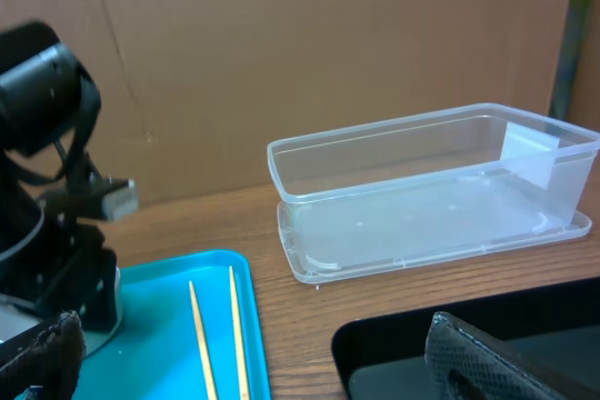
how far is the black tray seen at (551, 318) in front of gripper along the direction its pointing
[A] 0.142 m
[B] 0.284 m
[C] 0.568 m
A
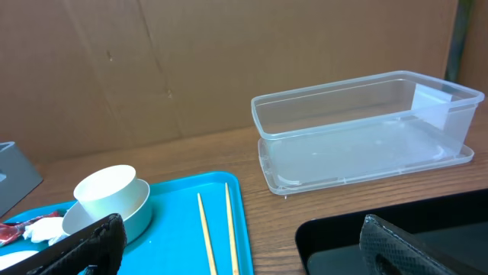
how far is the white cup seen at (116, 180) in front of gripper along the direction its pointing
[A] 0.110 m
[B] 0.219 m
B
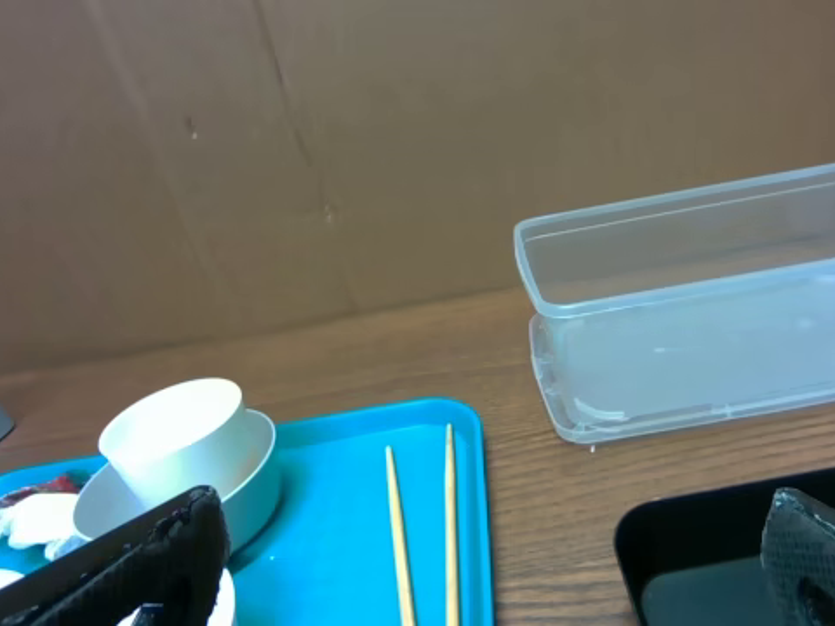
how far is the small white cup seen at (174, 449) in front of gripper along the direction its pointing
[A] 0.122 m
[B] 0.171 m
B
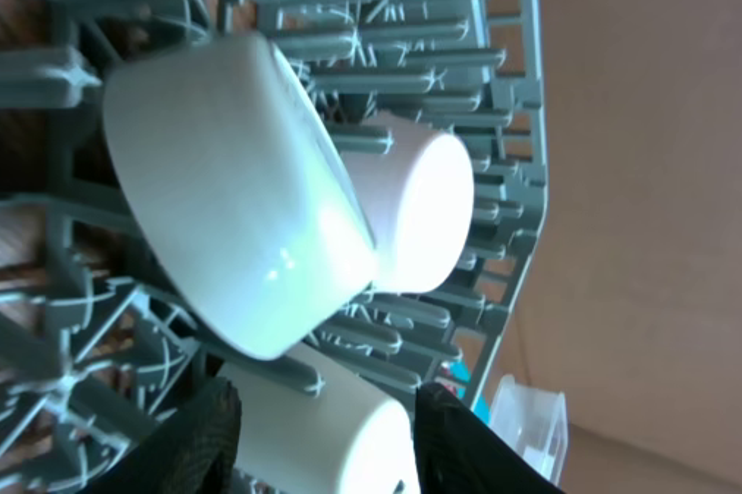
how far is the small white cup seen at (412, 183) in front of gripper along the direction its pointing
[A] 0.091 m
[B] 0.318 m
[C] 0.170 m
C
